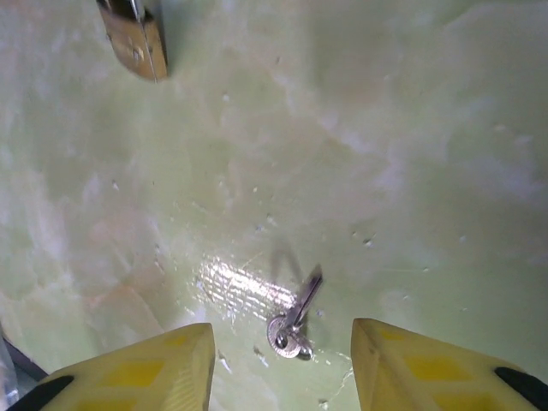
lens-to-table at (428, 128) distance ... 108 millimeters
pixel (499, 203) depth (from camera) ... 100 millimeters
pixel (503, 142) depth from viewpoint ... 99 millimeters
